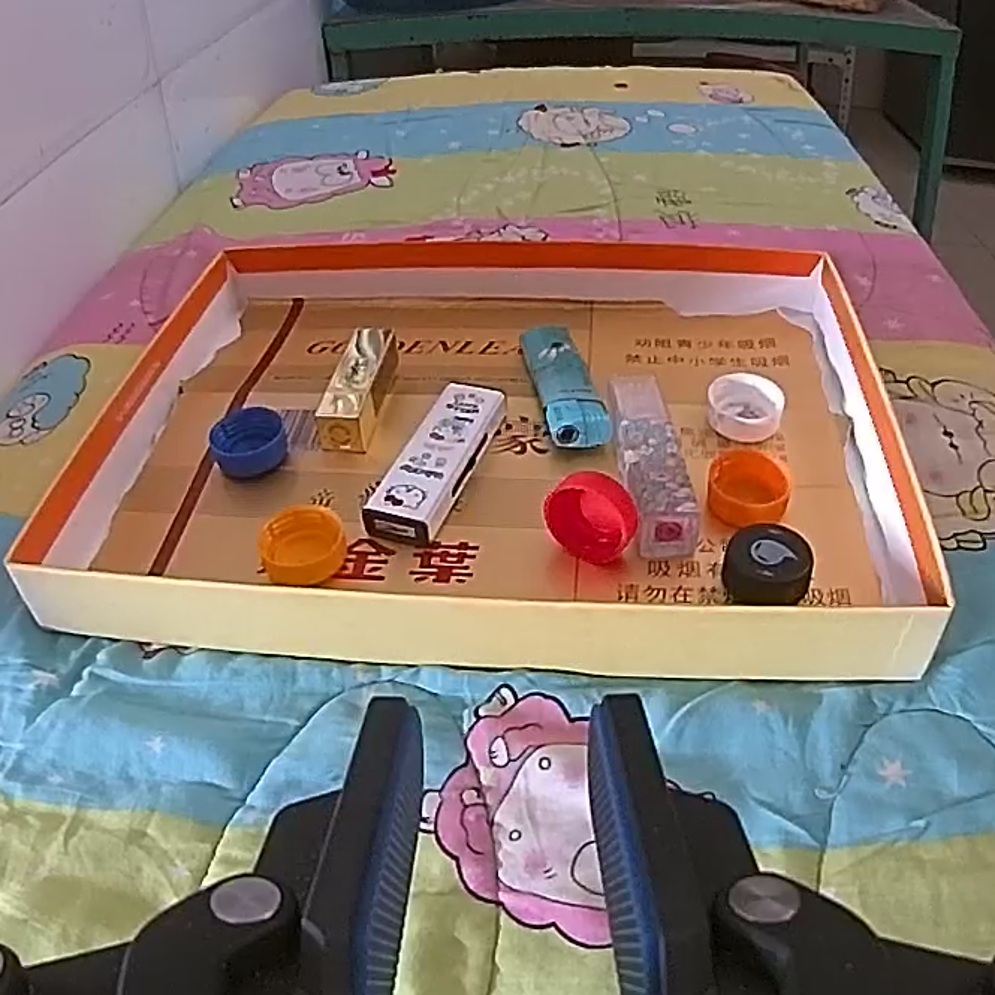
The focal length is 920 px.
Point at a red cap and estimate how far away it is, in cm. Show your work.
Pixel: (587, 519)
Edge pixels: (558, 483), (624, 549)
Size in the image = sqrt((624 - 558)^2 + (549 - 483)^2) = 93 px
Actual size ≈ 3.1 cm
Distance from the camera = focal length * actual size / size in the image = 920 * 3.1 / 93 = 30.7 cm
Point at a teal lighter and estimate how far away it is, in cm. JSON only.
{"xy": [561, 385], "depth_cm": 36.2}
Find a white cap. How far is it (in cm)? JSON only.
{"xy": [748, 407], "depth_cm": 36.5}
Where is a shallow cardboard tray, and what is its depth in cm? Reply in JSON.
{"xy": [464, 632], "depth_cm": 26.4}
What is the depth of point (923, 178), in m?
1.129
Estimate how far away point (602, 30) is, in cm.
102.7
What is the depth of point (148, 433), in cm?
36.7
